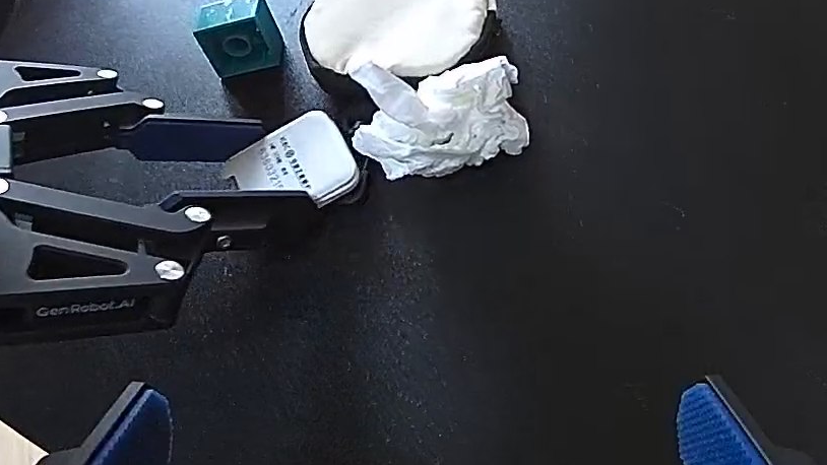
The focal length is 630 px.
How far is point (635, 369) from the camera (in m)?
0.18
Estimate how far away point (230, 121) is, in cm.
23.1
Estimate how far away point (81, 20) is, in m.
0.34
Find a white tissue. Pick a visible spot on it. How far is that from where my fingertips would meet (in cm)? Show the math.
Where the fingertips would meet: at (424, 388), depth ≈ 12.9 cm
White tissue: at (440, 126), depth ≈ 20.7 cm
Forward = object depth - fingertip depth = 20.7 - 12.9 = 7.8 cm
Right of the fingertips ≈ 0.6 cm
Down from the fingertips ≈ -6.6 cm
Straight-line distance = √(forward² + right² + down²) = √(7.8² + 0.6² + (-6.6)²) = 10.2 cm
